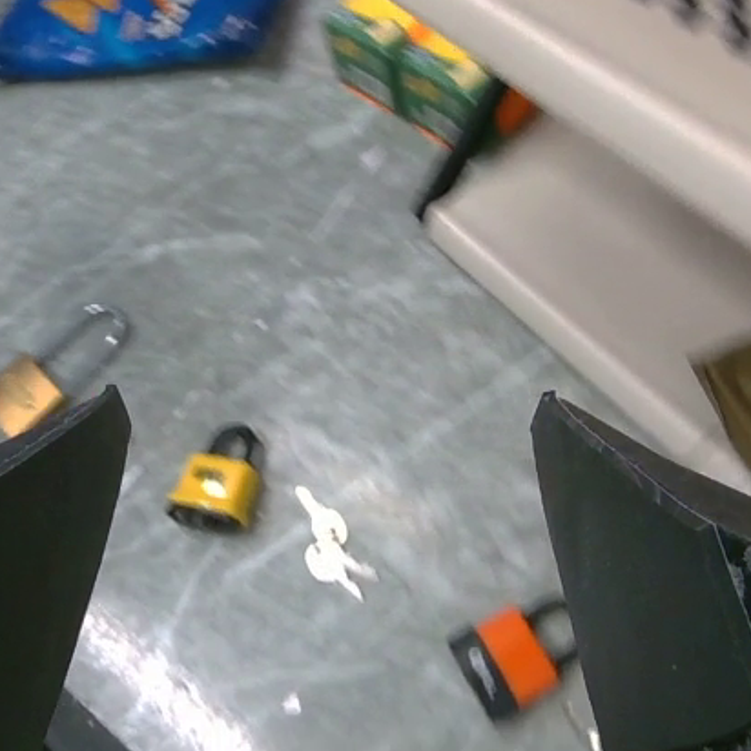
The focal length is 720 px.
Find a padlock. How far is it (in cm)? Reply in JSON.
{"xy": [216, 491], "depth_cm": 43.0}
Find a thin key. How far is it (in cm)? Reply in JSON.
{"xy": [329, 527], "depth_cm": 43.7}
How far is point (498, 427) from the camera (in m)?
0.445
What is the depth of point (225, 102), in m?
0.626
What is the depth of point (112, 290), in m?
0.555
